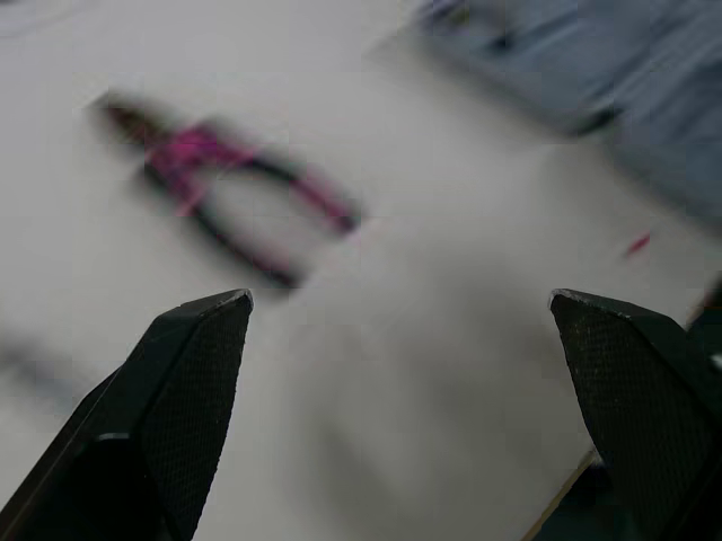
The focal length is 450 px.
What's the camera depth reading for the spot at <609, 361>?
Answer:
7.9 centimetres
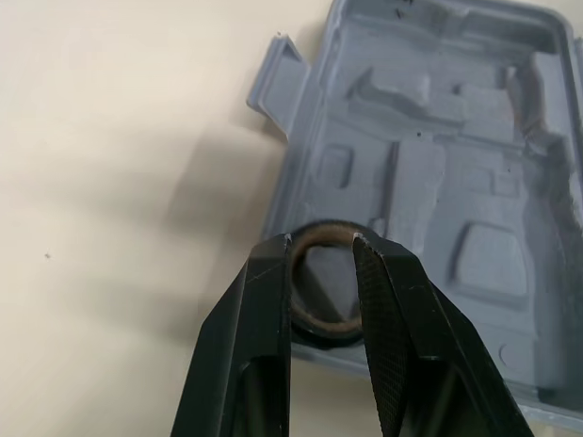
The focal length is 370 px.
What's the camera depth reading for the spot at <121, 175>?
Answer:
15.4 centimetres
